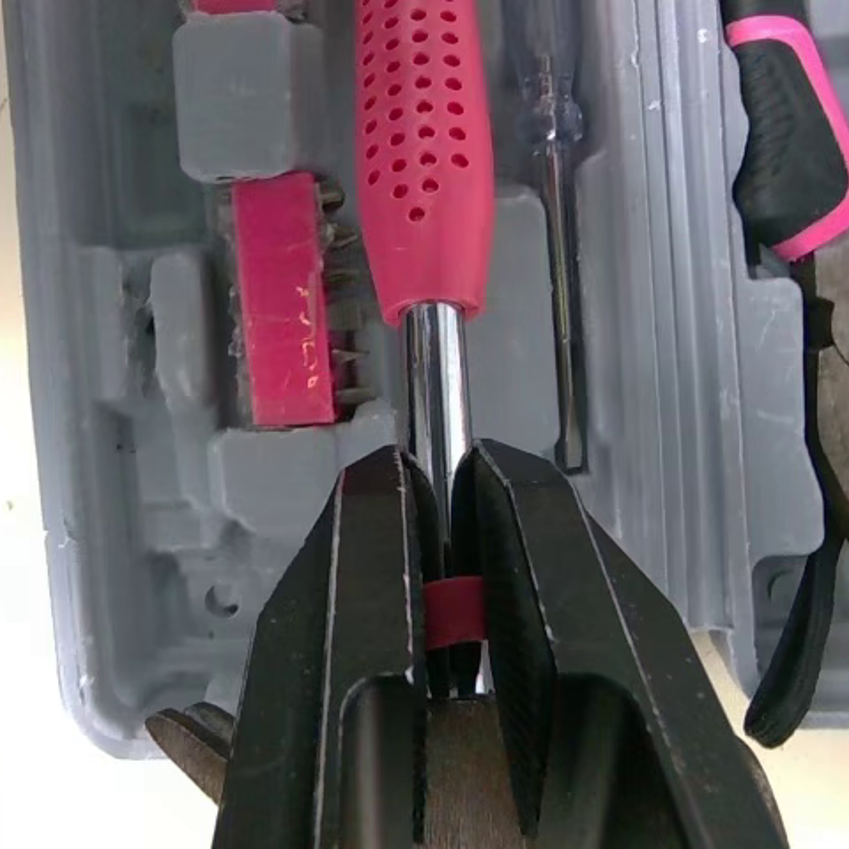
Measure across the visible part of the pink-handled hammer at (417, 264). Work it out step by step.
Actual size ≈ 1.8 cm
Opposite edges: (370, 264), (487, 264)
Apparent size = 487 − 370 = 117 px
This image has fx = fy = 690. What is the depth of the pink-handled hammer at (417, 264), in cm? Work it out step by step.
Distance from the camera = focal length × actual size ÷ apparent size = 690 × 1.8 ÷ 117 = 10.6 cm
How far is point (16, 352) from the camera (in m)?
0.149
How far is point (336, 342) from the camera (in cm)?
13.4
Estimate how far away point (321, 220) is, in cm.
13.0
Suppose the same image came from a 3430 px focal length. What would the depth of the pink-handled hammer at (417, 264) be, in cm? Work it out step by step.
Distance from the camera = focal length × actual size ÷ apparent size = 3430 × 1.8 ÷ 117 = 52.8 cm
